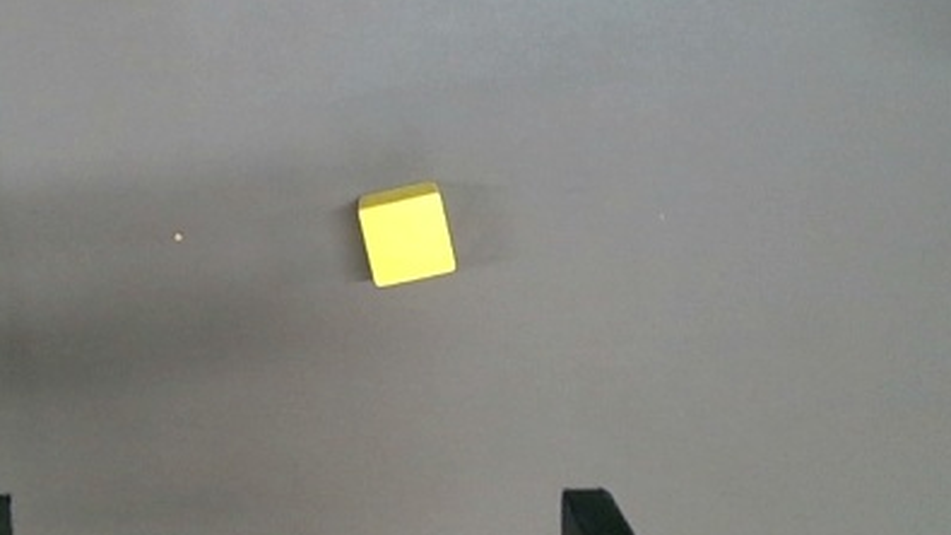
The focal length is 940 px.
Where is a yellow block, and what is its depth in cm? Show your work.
Location: (408, 237)
Edges: (361, 245), (448, 225)
Apparent size = sqrt((448 - 361)^2 + (245 - 225)^2) = 89 px
Real size ≈ 5.3 cm
Distance from the camera = focal length * real size / apparent size = 940 * 5.3 / 89 = 56.0 cm
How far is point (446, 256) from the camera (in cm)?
55.2
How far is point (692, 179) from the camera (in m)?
0.588
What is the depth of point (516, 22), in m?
0.579
